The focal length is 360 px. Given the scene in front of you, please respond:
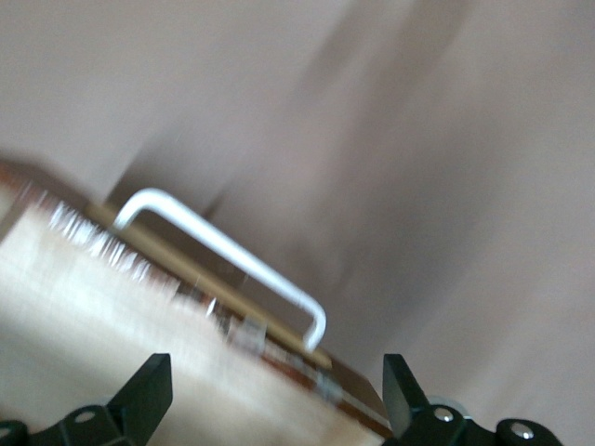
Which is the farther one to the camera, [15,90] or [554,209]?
[554,209]

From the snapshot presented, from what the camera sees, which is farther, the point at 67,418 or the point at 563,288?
the point at 563,288

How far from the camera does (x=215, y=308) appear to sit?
23.1 centimetres

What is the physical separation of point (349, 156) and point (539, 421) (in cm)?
43.6

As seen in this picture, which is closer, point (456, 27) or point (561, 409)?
point (456, 27)

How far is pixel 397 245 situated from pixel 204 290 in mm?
259

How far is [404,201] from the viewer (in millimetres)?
420

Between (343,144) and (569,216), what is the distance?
304 mm

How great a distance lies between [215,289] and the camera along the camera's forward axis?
0.255 metres

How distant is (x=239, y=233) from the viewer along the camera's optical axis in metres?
0.400

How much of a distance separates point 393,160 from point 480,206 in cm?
12.4

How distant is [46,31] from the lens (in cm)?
35.3

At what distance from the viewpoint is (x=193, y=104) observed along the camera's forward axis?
0.378m

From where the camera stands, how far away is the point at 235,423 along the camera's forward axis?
0.306m

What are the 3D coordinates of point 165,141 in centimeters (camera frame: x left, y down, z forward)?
(14.2, -9.0, 37.9)

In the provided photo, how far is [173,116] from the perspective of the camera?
376 mm

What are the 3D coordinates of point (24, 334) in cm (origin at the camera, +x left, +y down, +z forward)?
(21.0, 8.2, 27.1)

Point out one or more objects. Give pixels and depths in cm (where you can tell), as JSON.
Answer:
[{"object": "drawer", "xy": [85, 316]}, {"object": "handle", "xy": [240, 255], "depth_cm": 26.9}]
